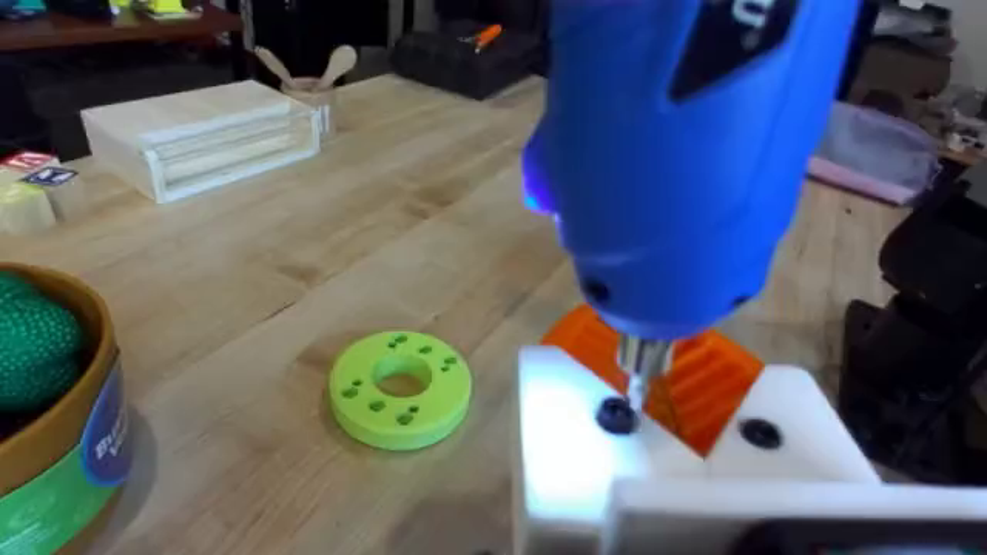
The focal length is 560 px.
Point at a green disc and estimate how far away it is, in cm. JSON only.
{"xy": [395, 421], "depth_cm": 33.6}
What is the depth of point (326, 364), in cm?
39.0
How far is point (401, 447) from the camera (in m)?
0.34
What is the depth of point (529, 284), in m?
0.50
